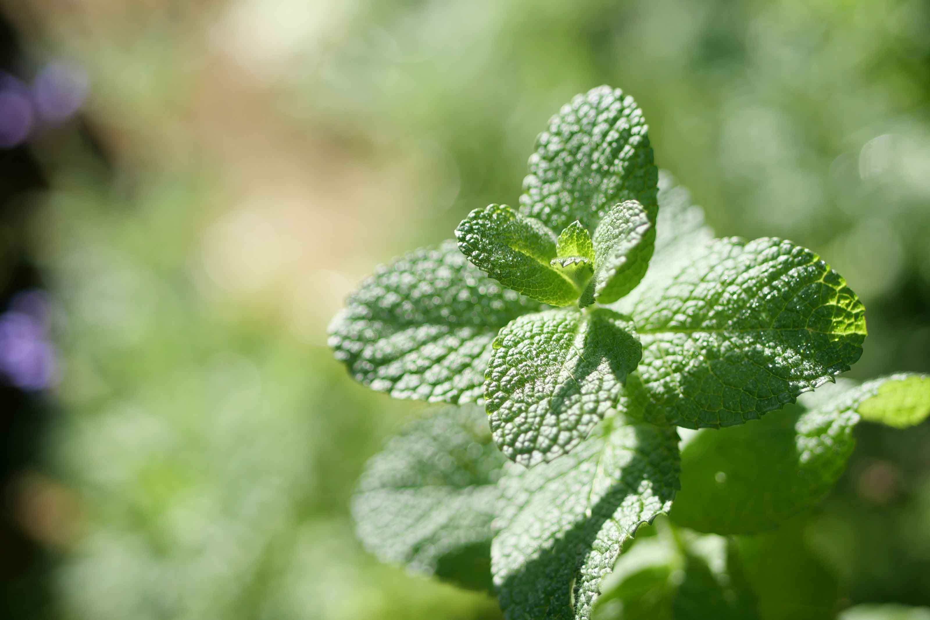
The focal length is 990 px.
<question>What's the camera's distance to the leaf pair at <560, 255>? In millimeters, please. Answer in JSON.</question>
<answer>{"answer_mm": 123}</answer>
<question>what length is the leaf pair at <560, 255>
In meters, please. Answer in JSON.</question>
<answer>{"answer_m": 0.022}</answer>
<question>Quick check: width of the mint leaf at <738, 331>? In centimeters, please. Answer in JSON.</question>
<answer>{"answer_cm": 2.1}</answer>
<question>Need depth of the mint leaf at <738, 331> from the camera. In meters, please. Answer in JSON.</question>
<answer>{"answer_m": 0.115}</answer>
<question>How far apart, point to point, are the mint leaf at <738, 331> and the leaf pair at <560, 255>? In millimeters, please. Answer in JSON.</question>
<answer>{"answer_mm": 23}</answer>
